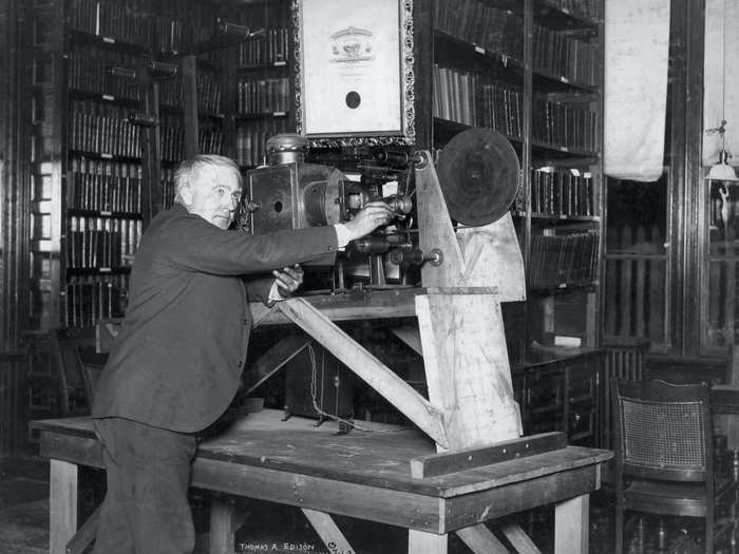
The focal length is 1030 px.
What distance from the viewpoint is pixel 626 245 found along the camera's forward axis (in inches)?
248

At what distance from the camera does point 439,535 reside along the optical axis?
214 cm

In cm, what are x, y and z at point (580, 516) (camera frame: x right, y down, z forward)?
(52, 59, 254)

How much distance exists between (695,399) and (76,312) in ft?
11.7

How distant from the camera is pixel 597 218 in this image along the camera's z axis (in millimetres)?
6359

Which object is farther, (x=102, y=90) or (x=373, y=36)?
(x=102, y=90)

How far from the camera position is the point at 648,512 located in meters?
3.82

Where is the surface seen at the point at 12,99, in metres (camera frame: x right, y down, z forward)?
(-2.01, -1.00, 5.75)

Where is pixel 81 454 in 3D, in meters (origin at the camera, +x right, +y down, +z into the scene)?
(-0.82, 0.50, 2.91)

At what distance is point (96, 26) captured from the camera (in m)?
6.18

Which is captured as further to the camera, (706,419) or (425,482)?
(706,419)

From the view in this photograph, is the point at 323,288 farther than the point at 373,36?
No

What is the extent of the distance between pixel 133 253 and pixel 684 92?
3440 mm

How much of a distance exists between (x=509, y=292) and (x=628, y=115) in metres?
3.99

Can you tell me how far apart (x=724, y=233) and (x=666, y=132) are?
0.70 m

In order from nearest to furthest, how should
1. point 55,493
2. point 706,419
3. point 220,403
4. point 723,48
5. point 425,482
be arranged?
point 425,482 → point 220,403 → point 55,493 → point 706,419 → point 723,48

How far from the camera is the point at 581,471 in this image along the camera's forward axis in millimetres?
2488

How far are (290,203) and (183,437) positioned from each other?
0.64 m

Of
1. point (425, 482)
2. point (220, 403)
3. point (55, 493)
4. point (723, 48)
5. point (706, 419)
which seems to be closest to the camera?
point (425, 482)

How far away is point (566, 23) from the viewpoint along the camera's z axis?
21.3 ft

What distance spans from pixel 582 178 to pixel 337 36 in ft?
9.47

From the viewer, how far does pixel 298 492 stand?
2389 mm

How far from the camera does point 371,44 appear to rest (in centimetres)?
385
